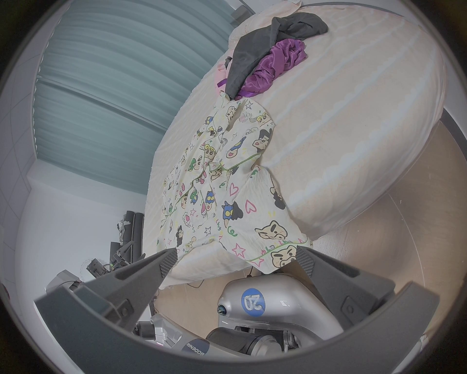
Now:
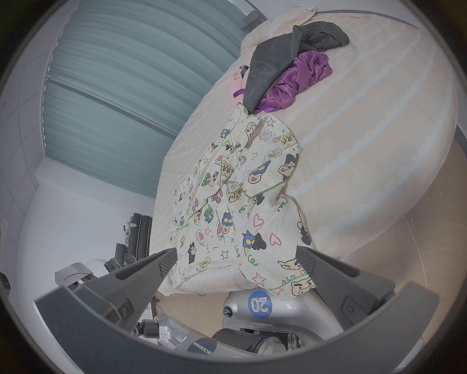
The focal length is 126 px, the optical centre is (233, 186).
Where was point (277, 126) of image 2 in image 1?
[255, 108]
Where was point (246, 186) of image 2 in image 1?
[224, 161]
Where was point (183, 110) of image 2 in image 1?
[172, 105]
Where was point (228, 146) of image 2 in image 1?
[212, 132]
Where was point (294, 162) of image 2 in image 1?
[267, 136]
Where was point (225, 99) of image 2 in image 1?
[211, 90]
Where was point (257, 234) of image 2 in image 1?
[234, 202]
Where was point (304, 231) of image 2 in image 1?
[277, 196]
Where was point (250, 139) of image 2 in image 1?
[231, 122]
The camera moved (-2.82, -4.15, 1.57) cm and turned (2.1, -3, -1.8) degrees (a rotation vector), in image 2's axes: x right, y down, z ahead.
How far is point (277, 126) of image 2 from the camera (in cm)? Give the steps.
Same point in image 1: (255, 108)
Lens distortion: too large to triangulate
Depth by eye ≈ 26.2 cm
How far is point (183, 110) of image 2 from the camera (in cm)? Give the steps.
Same point in image 1: (172, 105)
Lens distortion: too large to triangulate
Depth by eye ≈ 139.9 cm
